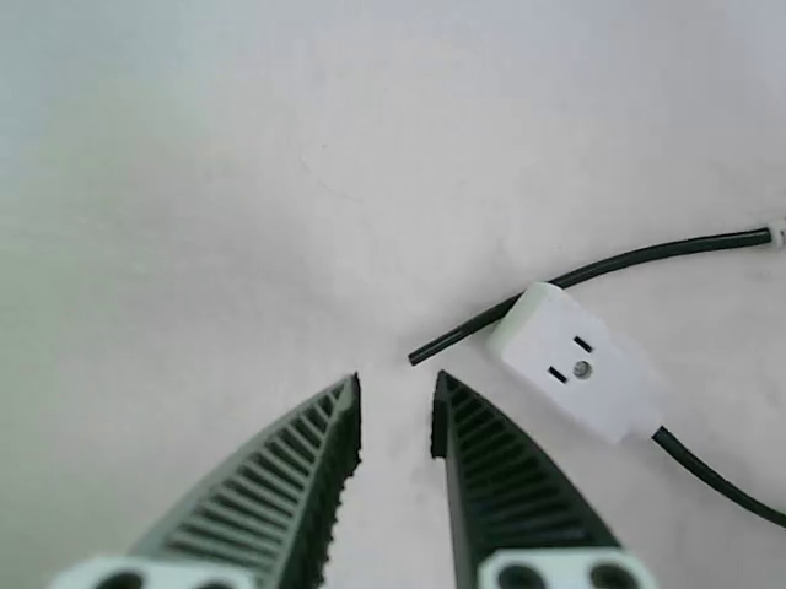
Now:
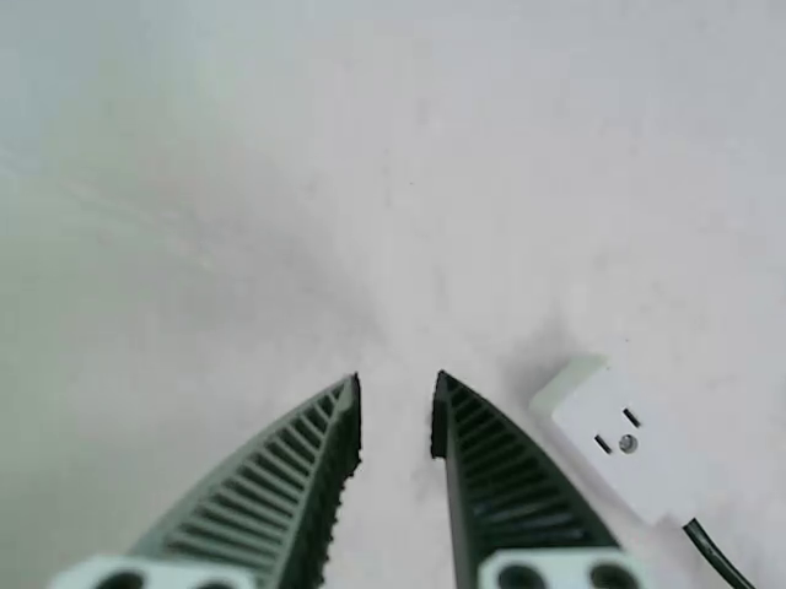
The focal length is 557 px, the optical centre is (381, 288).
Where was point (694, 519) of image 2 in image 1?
[662, 427]
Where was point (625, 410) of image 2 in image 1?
[576, 338]
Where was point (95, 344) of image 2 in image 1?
[67, 356]
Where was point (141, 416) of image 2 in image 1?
[124, 416]
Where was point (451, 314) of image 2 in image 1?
[399, 272]
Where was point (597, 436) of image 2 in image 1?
[550, 367]
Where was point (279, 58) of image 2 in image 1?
[187, 47]
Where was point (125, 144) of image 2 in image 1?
[56, 160]
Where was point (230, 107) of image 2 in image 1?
[148, 105]
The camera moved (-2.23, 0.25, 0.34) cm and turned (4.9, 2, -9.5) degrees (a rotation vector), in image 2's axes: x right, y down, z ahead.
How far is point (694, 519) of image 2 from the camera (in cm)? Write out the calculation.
Match in image 1: (662, 427)
Lens distortion: small
With the camera's turn undone = (662, 427) rotated by (-4.9, -2, 9.5) degrees = (615, 520)
Shift in x = 615 − 694 = -79 px
Pixels from centre = 615 − 381 = 234 px
Depth = (focal length × move right − pixels from centre × move ahead) ÷ shift = (557 × (-2.23) − 234 × 0.34) ÷ (-79) = (-1242.11 − 79.56) ÷ (-79) = -1321.67 ÷ (-79) = 16.7 cm
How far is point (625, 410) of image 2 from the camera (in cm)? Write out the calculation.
Match in image 1: (576, 338)
Lens distortion: small
With the camera's turn undone = (576, 338) rotated by (-4.9, -2, 9.5) degrees = (542, 416)
Shift in x = 542 − 625 = -83 px
Pixels from centre = 542 − 381 = 161 px
Depth = (focal length × move right − pixels from centre × move ahead) ÷ shift = (557 × (-2.23) − 161 × 0.34) ÷ (-83) = (-1242.11 − 54.74) ÷ (-83) = -1296.85 ÷ (-83) = 15.6 cm
